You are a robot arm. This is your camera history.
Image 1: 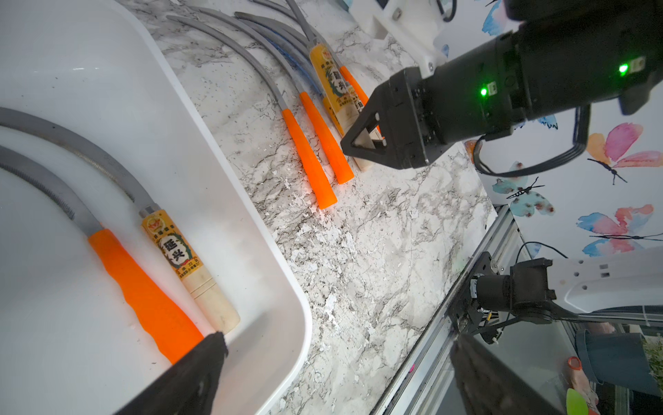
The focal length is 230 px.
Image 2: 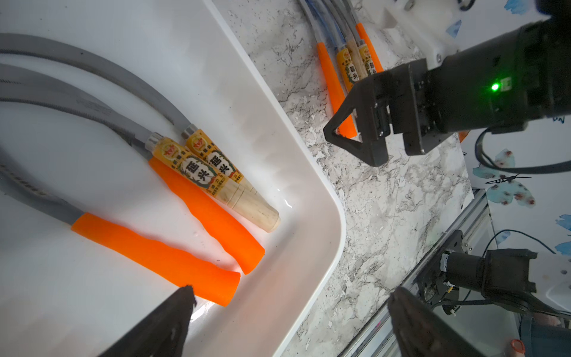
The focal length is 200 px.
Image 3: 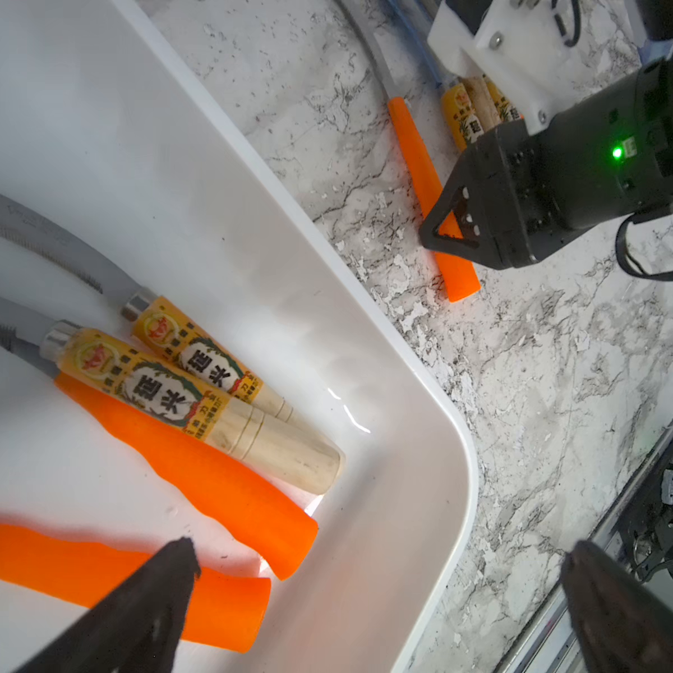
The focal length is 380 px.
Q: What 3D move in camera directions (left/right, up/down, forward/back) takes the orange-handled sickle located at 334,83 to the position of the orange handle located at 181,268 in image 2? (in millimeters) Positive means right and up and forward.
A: (-172, -218, -122)
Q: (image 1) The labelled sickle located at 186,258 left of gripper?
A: Yes.
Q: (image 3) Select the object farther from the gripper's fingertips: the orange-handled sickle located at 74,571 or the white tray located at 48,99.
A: white tray
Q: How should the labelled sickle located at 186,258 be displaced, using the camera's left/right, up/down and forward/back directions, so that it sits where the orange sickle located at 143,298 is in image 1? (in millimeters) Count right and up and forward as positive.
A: (-28, -29, -16)
